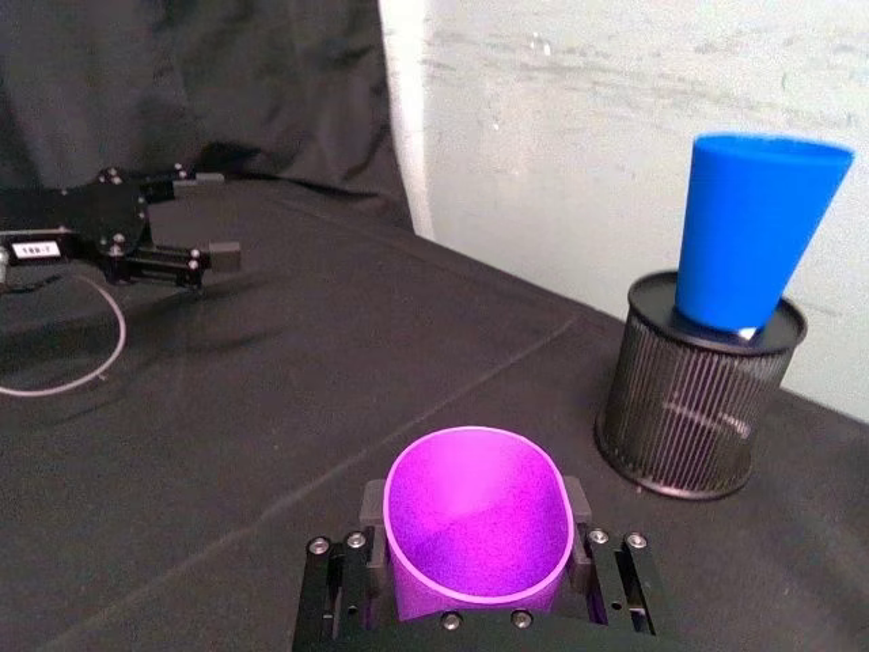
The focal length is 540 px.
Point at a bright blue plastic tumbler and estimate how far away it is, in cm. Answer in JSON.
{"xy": [762, 190], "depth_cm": 21.6}
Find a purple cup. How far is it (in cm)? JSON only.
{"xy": [478, 516], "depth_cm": 17.3}
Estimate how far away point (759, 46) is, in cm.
53.5
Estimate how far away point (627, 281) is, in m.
0.747
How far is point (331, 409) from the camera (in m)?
0.350
